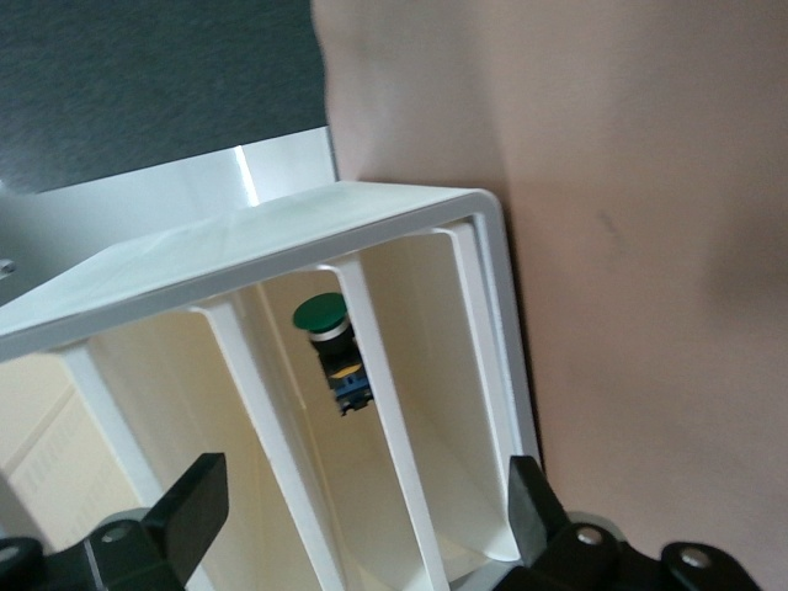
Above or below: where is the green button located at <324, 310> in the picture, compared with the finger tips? Above
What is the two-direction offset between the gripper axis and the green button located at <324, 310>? Left by 3.7 centimeters, up by 4.3 centimeters
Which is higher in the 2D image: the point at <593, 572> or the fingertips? The fingertips
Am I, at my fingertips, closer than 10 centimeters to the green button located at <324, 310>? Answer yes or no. No
